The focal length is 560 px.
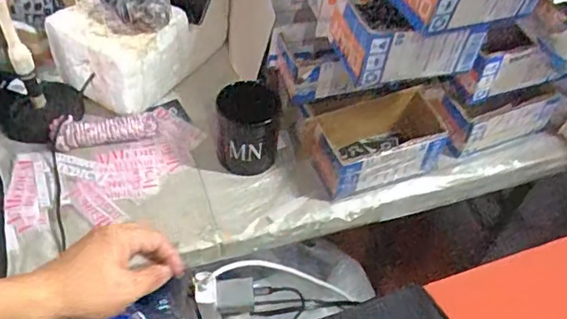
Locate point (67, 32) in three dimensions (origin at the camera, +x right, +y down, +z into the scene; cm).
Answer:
(-28.5, -16.8, 74.3)

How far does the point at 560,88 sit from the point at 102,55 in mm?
625

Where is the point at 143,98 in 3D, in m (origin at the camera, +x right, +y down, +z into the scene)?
(-0.196, -0.086, 0.791)

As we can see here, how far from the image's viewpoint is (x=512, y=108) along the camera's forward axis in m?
0.760

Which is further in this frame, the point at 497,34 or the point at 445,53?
the point at 497,34

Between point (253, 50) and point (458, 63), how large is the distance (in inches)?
16.09

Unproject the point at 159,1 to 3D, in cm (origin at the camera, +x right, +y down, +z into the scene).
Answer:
(-16.3, -20.8, 74.0)

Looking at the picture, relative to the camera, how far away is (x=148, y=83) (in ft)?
2.542

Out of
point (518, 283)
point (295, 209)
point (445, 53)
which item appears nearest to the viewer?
point (518, 283)

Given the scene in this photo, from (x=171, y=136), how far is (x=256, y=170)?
0.439 feet

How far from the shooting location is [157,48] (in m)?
0.764

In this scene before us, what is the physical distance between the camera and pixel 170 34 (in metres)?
0.776

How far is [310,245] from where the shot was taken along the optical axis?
0.932 metres

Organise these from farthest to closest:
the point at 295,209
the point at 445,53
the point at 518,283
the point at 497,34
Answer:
1. the point at 497,34
2. the point at 295,209
3. the point at 445,53
4. the point at 518,283

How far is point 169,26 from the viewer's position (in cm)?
76.6

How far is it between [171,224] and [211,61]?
31.9 centimetres

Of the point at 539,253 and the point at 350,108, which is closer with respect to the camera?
the point at 539,253

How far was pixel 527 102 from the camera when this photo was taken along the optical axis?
2.515 ft

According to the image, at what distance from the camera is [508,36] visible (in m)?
0.796

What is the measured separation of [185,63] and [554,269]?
56.2 centimetres

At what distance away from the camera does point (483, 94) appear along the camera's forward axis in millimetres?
745

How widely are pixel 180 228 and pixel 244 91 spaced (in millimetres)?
189

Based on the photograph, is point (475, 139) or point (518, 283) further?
point (475, 139)
